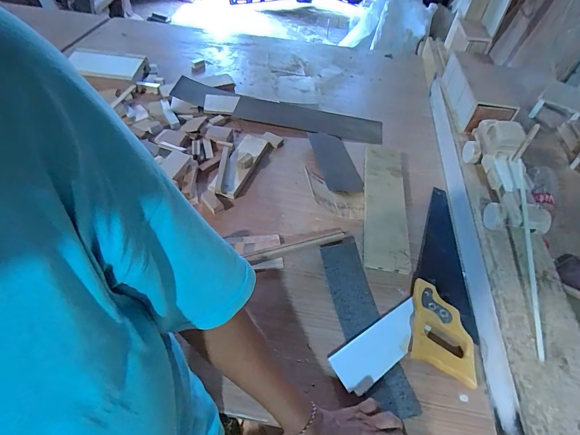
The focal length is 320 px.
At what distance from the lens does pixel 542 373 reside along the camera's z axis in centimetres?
42.7

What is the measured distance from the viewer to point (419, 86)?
1.065 m

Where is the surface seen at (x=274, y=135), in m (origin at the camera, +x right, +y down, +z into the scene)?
(-0.041, -0.215, 0.849)

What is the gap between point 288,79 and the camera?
1.069m

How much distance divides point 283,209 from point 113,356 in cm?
51.4

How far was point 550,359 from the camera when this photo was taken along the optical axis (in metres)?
0.442

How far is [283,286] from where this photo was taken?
0.572m

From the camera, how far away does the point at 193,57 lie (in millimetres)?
1164

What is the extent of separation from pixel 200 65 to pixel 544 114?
3.619 ft

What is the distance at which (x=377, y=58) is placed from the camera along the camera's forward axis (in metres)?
1.128

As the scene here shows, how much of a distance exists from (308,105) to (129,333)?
85.3cm

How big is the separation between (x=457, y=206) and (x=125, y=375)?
28.12 inches

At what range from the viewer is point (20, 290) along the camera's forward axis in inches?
5.83

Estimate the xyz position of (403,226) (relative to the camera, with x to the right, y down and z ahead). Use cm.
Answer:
(23.1, 1.7, 66.0)

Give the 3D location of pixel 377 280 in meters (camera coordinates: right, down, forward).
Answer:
(0.160, 0.115, 0.591)

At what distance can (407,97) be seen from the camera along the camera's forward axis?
3.359 feet

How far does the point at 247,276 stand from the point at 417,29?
88.90 inches

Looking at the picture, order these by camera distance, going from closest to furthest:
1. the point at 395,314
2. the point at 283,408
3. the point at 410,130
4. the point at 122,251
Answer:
1. the point at 122,251
2. the point at 283,408
3. the point at 395,314
4. the point at 410,130

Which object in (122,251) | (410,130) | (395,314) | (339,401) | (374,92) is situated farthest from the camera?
(374,92)

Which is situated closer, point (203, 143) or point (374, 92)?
point (203, 143)

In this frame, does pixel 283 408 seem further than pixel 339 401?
No

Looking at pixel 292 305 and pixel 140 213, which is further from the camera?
pixel 292 305

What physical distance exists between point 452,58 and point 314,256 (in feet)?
2.281
